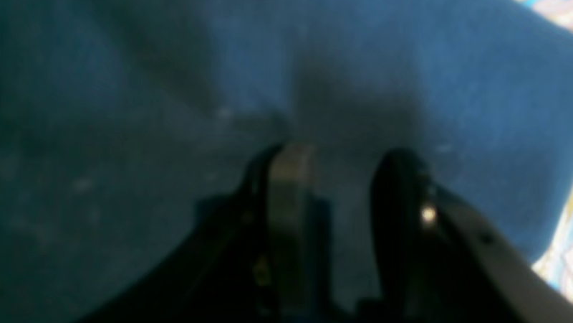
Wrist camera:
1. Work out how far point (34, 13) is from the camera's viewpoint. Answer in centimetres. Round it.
I'd say 13 centimetres.
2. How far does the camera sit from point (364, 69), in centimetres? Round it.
Estimated at 13 centimetres.
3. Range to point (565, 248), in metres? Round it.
Roughly 0.14 metres.
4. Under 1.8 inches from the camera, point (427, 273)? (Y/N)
N
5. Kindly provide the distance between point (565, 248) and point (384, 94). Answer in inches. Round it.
Roughly 4 inches in a straight line.
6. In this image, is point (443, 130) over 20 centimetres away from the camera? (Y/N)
N
